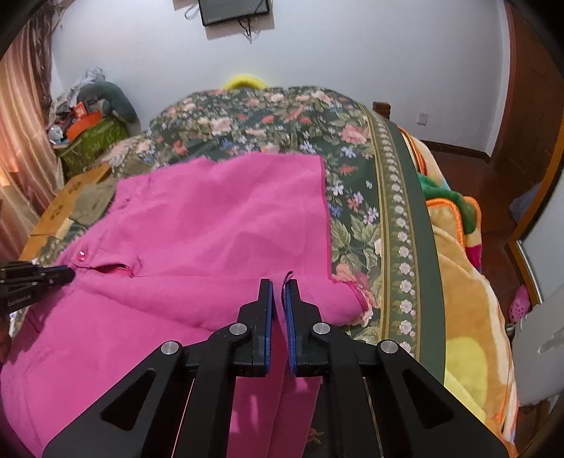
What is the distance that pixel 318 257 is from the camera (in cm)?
18.2

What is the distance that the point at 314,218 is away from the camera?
0.669 feet

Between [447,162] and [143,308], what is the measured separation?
1914 mm

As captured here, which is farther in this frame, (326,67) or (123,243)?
(326,67)

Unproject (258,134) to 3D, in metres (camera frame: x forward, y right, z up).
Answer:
(0.345, -0.029, 0.171)

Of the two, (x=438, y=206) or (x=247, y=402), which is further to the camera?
(x=438, y=206)

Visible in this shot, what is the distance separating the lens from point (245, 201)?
0.235m

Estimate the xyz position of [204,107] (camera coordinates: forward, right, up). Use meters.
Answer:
(0.532, -0.206, 0.367)

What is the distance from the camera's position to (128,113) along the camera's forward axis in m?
1.172

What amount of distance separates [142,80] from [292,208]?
66.33 inches

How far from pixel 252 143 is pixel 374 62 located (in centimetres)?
131.9

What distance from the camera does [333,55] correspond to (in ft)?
3.168

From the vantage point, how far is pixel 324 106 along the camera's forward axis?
0.391m

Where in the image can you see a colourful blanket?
(469, 289)

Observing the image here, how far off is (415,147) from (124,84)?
1.852 metres

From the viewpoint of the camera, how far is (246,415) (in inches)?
3.92

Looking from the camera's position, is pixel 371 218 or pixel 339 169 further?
pixel 339 169

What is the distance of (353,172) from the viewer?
258 mm
